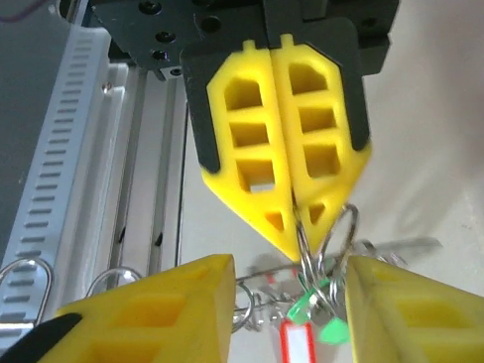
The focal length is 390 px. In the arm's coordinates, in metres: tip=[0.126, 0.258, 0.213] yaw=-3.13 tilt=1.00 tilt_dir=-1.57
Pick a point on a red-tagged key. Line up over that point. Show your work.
Red-tagged key: at (296, 337)
Going straight down, the gripper lands at: (281, 330)
Offset right in the picture ≈ 0.010 m
Offset up in the picture ≈ -0.004 m
Picture right, in the arm's axes = (cos(yaw), sin(yaw)) = (cos(-3.13), sin(-3.13)) = (-1.000, -0.012)
Picture up, in the arm's axes = (-sin(yaw), cos(yaw)) = (0.012, -1.000)
Move = offset right * picture right + offset up * picture up = 0.010 * (-1.000, -0.012) + (-0.004) * (0.012, -1.000) = (-0.010, 0.004) m
New position = tip + move = (0.126, 0.258) + (-0.010, 0.004) = (0.116, 0.262) m
Distance to move = sqrt((-0.010)^2 + 0.004^2) = 0.011 m
Lined up already (within 0.02 m)? 0.011 < 0.02, so yes
